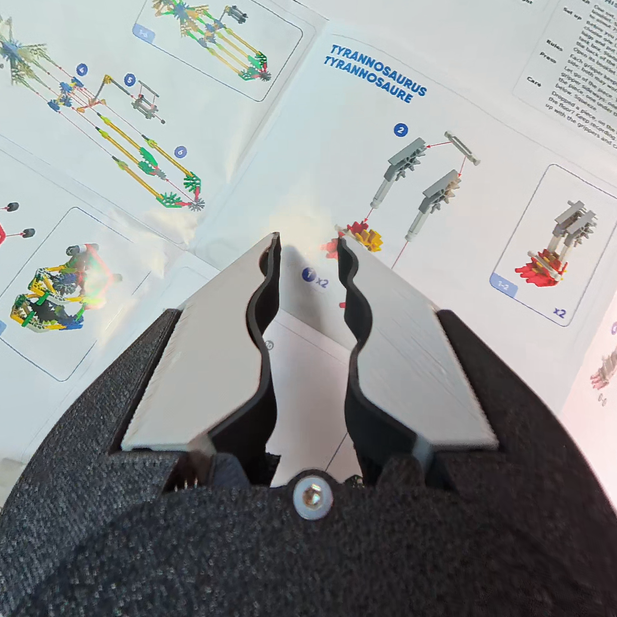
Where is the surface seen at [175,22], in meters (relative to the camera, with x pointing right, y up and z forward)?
(-0.072, 0.155, 0.173)

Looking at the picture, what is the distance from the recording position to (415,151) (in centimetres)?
16.1

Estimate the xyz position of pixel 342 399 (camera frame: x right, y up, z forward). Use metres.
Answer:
(0.015, -0.040, 0.160)

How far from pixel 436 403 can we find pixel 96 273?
0.550 ft

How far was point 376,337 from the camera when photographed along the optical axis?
0.087 meters

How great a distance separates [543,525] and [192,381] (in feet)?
0.218

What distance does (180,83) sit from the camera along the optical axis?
17.5 cm

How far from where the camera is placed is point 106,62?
179mm

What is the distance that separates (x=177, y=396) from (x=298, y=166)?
0.429ft

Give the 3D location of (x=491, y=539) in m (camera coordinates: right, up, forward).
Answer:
(0.025, -0.031, 0.051)

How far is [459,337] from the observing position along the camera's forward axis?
0.286 ft

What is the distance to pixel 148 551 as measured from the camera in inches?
1.96

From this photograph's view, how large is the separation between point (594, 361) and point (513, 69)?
0.157 meters

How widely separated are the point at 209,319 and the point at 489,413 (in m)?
0.068

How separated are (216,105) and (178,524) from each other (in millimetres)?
187

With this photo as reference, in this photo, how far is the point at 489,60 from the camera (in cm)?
17.6

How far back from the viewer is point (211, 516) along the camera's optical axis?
2.08 inches

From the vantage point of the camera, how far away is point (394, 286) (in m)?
0.104
